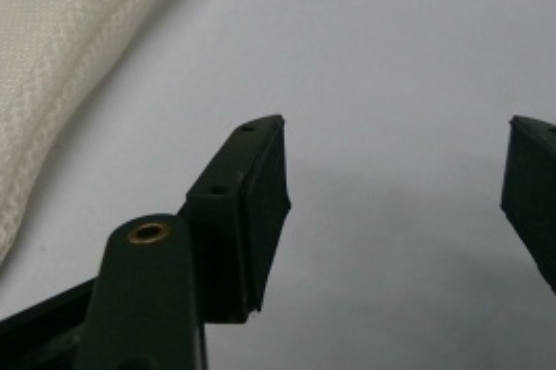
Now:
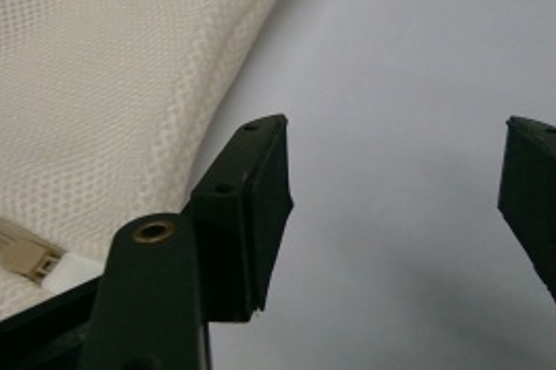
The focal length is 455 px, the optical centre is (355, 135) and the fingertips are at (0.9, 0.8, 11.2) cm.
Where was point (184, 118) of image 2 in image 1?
[40, 100]
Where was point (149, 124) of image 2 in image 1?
[10, 110]
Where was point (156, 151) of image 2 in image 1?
[6, 138]
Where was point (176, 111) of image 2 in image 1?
[34, 91]
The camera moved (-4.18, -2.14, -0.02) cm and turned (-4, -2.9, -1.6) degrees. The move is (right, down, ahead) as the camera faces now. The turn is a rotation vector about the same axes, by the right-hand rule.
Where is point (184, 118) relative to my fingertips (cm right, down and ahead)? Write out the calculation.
Match in image 1: (40, 100)
Lens distortion: small
Without the rotation = (40, 100) rotated by (4, 2.9, 1.6) degrees = (72, 61)
Parallax in x = 72 − 184 = -112 px
Pixels from centre = 72 − 355 = -283 px
Depth = (focal length × move right − pixels from centre × move ahead) ÷ parallax = (455 × (-4.18) − (-283) × (-0.02)) ÷ (-112) = (-1901.9 − 5.66) ÷ (-112) = -1907.56 ÷ (-112) = 17.0 cm
Right of the camera = (x − centre x) × depth ÷ focal length = (184 − 355) × 17.0 ÷ 455 = -6.4 cm
Down from the camera = (y − centre y) × depth ÷ focal length = (118 − 135) × 17.0 ÷ 455 = -0.6 cm
From the fingertips = (right, down, depth) − fingertips = (-6.4, -0.6, 17.0) − (0.9, 0.8, 11.2) = (-7.3, -1.4, 5.8) cm
Would closing now pinch that exact spot? no
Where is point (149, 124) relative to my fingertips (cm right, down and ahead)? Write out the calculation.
Match in image 1: (10, 110)
Lens distortion: small
Without the rotation = (10, 110) rotated by (4, 2.9, 1.6) degrees = (44, 70)
Parallax in x = 44 − 149 = -105 px
Pixels from centre = 44 − 355 = -311 px
Depth = (focal length × move right − pixels from centre × move ahead) ÷ parallax = (455 × (-4.18) − (-311) × (-0.02)) ÷ (-105) = (-1901.9 − 6.22) ÷ (-105) = -1908.12 ÷ (-105) = 18.2 cm
Right of the camera = (x − centre x) × depth ÷ focal length = (149 − 355) × 18.2 ÷ 455 = -8.2 cm
Down from the camera = (y − centre y) × depth ÷ focal length = (124 − 135) × 18.2 ÷ 455 = -0.4 cm
From the fingertips = (right, down, depth) − fingertips = (-8.2, -0.4, 18.2) − (0.9, 0.8, 11.2) = (-9.1, -1.2, 7.0) cm
Would closing now pinch that exact spot? no
